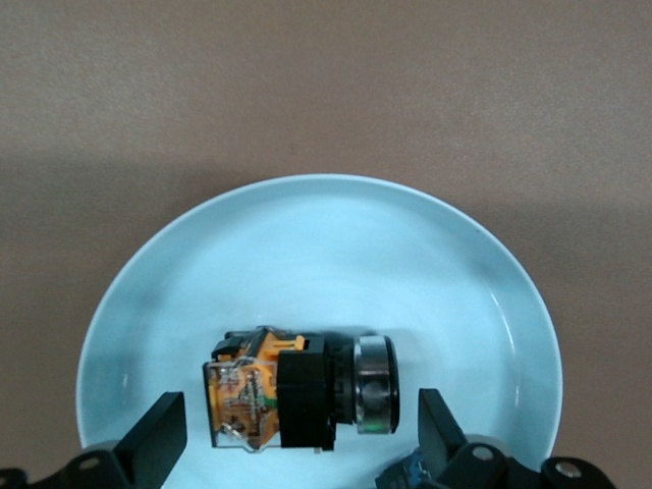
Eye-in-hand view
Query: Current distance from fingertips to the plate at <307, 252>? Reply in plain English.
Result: Distance from the claw tips to the plate at <307, 252> is estimated at 62 millimetres.
